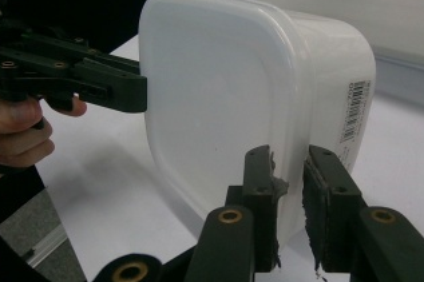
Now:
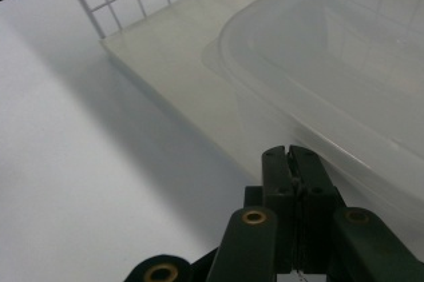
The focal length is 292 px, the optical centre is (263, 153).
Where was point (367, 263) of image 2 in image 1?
on the gripper
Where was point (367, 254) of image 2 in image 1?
on the gripper
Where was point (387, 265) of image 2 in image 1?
on the gripper
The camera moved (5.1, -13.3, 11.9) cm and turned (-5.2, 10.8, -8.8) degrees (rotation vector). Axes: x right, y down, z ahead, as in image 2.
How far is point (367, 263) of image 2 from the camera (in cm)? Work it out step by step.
Match in image 1: it moves with the camera, so can't triangulate
Estimated depth ~ 5.6 cm
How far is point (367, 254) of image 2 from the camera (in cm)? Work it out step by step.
Match in image 1: it moves with the camera, so can't triangulate
Estimated depth ~ 5.9 cm
